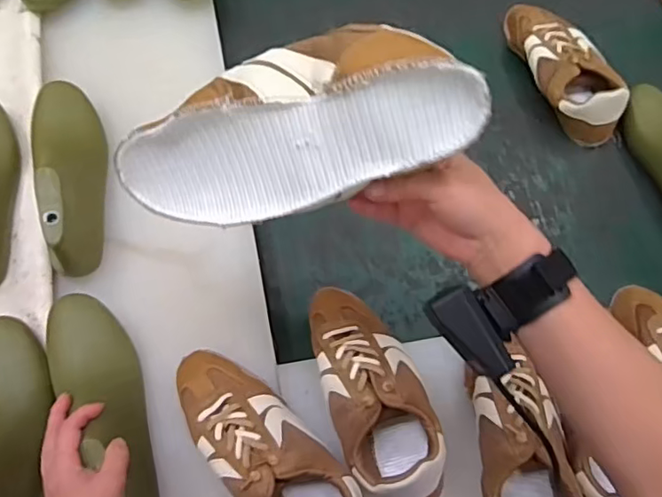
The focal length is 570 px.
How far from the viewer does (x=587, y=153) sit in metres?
0.81

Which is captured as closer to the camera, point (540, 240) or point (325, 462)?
point (540, 240)

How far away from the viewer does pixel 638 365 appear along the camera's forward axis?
0.36 m

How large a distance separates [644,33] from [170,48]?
71.6 cm

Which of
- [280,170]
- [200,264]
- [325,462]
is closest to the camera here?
[280,170]

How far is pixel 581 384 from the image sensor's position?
375mm

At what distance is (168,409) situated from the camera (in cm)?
58.4

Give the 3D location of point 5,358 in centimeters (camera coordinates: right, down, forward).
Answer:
(-33.7, 11.3, 57.1)

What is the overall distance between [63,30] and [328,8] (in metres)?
0.38

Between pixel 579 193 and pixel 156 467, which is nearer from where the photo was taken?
pixel 156 467

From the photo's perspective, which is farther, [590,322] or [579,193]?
[579,193]

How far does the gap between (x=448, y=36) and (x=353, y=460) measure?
2.078 feet

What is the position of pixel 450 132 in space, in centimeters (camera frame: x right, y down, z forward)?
(7.0, -6.8, 34.7)

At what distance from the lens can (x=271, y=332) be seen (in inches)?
25.81

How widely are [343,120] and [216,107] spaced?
82mm

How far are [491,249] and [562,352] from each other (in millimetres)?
82

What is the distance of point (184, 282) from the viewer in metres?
0.65

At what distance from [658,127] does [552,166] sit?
0.446 feet

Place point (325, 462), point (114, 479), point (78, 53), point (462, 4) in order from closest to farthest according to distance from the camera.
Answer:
point (114, 479)
point (325, 462)
point (78, 53)
point (462, 4)

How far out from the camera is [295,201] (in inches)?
15.40

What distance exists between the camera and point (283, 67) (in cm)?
37.0

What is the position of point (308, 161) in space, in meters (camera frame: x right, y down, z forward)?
(-0.015, -0.056, 0.378)

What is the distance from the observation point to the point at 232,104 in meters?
0.36
